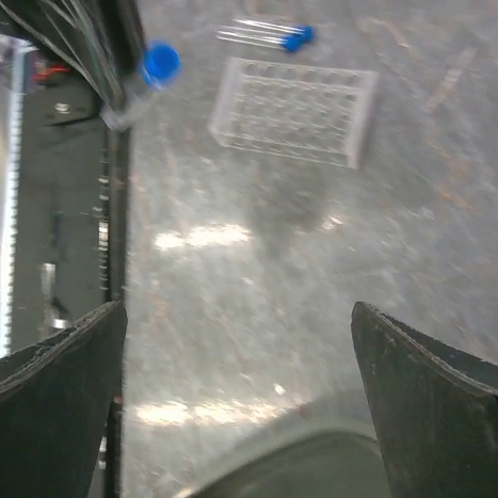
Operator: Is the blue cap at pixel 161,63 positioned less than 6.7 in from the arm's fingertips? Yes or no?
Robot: Yes.
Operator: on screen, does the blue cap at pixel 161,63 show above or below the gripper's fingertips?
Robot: Above.
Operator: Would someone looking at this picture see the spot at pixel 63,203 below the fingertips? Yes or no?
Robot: No.
